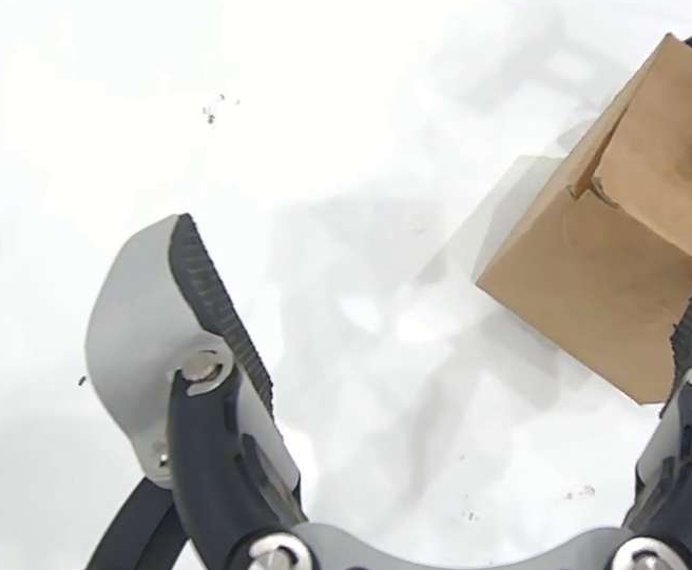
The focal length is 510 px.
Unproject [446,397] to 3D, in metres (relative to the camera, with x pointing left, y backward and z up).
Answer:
(-0.040, -0.203, -0.045)

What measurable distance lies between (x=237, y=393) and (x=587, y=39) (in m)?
0.23

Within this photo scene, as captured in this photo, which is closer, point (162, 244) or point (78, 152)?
point (162, 244)

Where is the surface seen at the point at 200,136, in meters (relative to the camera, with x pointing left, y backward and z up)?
(0.058, -0.216, 0.060)

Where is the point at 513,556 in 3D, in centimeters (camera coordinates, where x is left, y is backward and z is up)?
(-6.5, -19.7, -10.8)

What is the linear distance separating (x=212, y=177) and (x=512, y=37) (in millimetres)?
149

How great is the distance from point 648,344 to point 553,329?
0.04 metres

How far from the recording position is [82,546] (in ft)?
0.65

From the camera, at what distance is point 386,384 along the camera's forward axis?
0.20m

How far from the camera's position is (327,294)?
208mm

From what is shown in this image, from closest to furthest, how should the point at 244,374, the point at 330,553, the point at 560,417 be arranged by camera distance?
the point at 330,553, the point at 244,374, the point at 560,417

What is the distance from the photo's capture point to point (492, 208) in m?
0.21

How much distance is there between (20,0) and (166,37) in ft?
0.20

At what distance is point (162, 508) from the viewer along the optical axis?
92 millimetres

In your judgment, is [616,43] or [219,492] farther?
[616,43]

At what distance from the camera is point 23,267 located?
21.1 centimetres

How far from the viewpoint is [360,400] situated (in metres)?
0.20

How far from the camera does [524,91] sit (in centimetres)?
21.6

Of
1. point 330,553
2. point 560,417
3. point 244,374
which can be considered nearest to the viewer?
point 330,553

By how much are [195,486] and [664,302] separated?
5.12 inches

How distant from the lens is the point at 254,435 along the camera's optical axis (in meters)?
0.09

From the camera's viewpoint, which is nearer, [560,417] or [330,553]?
[330,553]

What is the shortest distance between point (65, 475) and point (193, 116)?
14.1 centimetres
